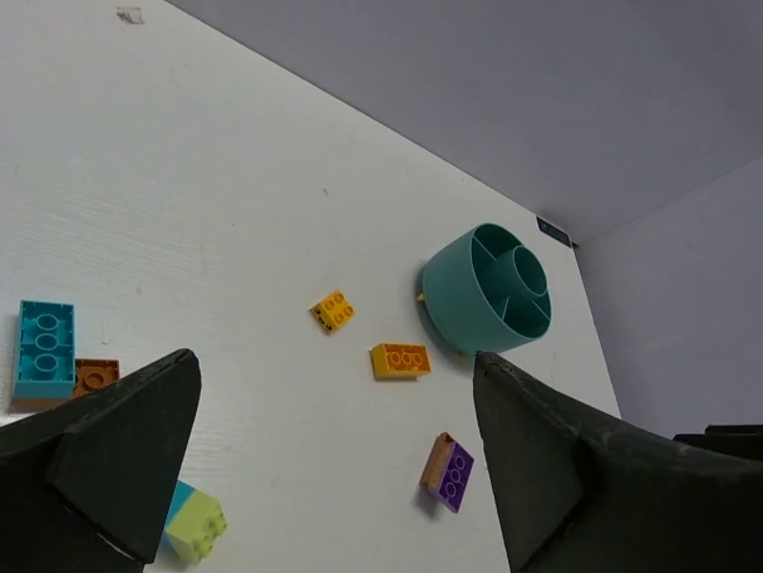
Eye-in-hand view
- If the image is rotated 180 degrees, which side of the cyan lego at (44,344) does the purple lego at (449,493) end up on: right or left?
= left
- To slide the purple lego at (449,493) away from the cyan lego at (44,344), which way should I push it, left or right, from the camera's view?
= right
